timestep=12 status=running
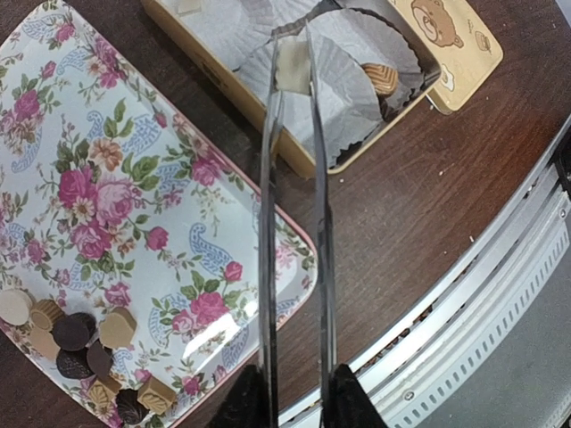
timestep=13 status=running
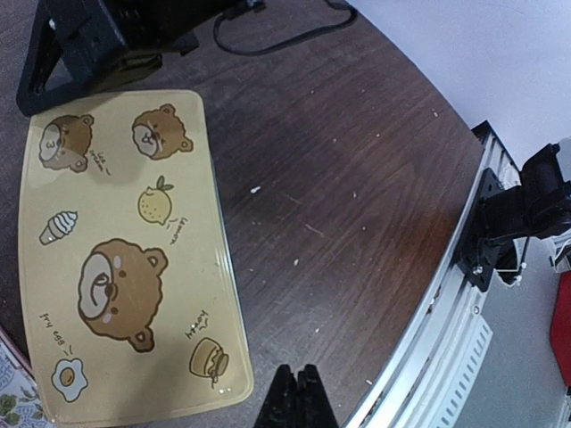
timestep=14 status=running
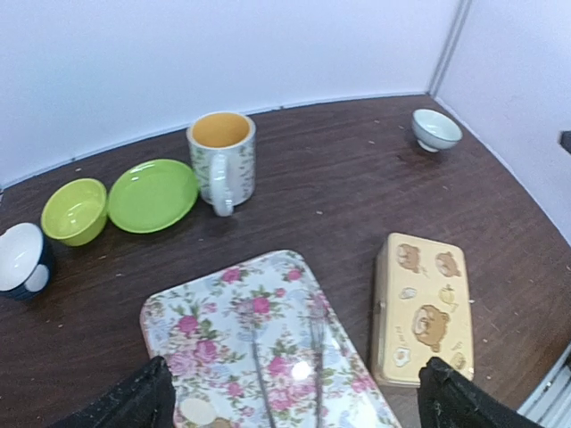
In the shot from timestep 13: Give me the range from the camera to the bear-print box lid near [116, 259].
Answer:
Depth: 13.3 centimetres.
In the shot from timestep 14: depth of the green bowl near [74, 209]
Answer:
About 40.0 centimetres from the camera.
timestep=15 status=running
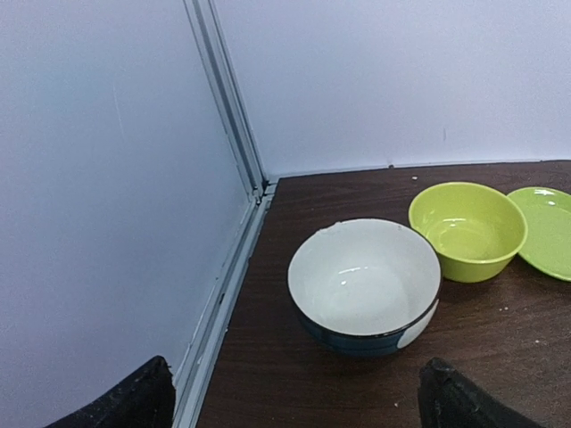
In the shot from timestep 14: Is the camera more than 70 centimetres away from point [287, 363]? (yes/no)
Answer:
No.
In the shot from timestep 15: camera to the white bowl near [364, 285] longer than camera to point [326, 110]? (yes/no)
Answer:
No.
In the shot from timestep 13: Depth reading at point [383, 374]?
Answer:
Its depth is about 22.7 centimetres.
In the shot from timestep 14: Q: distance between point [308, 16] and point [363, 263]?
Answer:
The distance is about 47.8 centimetres.
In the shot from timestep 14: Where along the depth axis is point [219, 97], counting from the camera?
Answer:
The depth is 57.2 centimetres.
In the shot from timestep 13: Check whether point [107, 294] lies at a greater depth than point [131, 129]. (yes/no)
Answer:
No.
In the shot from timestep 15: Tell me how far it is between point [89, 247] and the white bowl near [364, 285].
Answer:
About 22.5 centimetres, straight-line.
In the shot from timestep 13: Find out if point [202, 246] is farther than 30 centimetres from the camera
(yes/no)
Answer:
No.
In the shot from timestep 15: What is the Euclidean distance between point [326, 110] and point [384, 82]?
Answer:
About 9.6 centimetres, straight-line.
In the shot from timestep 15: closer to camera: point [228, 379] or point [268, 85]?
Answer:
Point [228, 379] is closest.
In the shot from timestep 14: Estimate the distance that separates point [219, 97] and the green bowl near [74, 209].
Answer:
~35.6 centimetres
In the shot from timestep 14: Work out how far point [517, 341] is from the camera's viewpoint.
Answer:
Point [517, 341] sits about 34.7 centimetres away.
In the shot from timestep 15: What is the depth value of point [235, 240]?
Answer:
The camera is 41.2 centimetres from point [235, 240].
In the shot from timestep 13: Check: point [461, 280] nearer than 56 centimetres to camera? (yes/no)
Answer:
Yes.
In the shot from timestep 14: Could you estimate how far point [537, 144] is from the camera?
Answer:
It's about 55.0 centimetres away.
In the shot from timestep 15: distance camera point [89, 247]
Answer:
19.1 centimetres from the camera.
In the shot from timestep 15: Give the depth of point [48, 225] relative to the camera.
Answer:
Point [48, 225] sits about 15.6 centimetres away.
